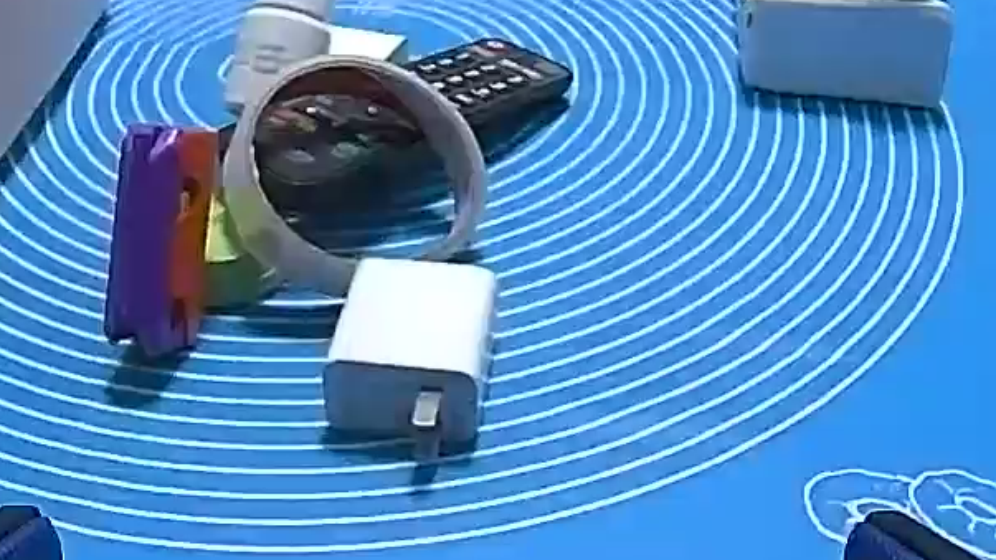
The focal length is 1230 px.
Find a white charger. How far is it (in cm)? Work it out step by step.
Pixel: (413, 332)
Edge pixels: (394, 438), (425, 260)
Apparent span = √((425 − 394)² + (438 − 260)²) = 181 px
Physical span ≈ 5.6 cm
Distance = focal length × physical span ÷ apparent span = 1230 × 5.6 ÷ 181 = 38.1 cm
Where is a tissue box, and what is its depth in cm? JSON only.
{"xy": [826, 27], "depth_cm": 50.3}
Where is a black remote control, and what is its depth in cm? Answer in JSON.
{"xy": [331, 146], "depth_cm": 42.4}
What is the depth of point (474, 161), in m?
0.419
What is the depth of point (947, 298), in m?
0.410
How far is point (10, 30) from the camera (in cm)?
45.5
